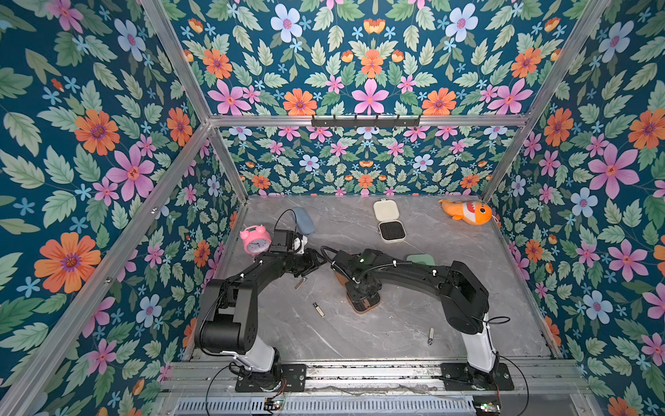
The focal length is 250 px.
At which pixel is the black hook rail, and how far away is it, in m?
(376, 122), 0.936 m
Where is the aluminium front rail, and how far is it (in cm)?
(176, 378), 76.6 cm
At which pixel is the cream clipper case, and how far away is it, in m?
(391, 230), 1.098 m
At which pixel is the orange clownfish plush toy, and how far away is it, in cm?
(472, 213), 106.0 cm
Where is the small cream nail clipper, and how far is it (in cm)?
(322, 313), 87.5 cm
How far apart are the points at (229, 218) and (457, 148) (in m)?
1.049
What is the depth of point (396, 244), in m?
1.059
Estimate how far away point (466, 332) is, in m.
0.522
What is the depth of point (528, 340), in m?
0.825
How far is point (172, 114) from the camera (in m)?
0.796
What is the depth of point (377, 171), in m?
1.156
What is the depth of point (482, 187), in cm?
123.7
